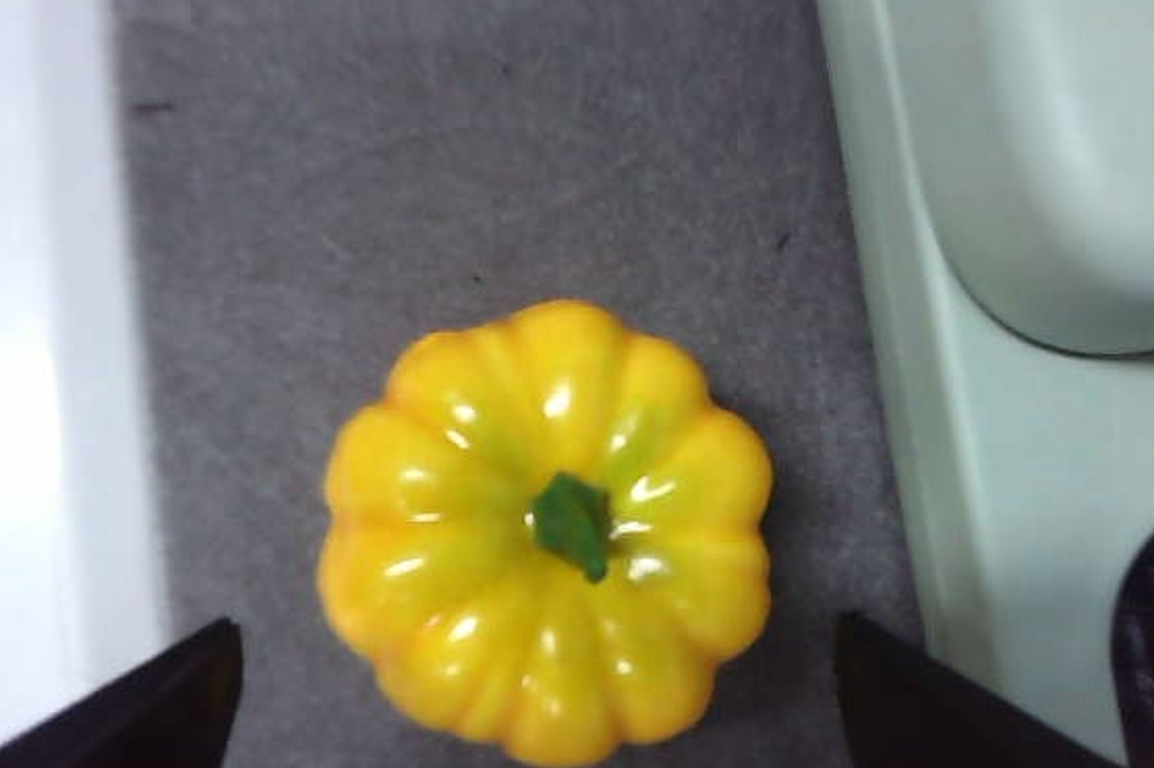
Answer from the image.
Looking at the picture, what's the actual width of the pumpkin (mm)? 71 millimeters.
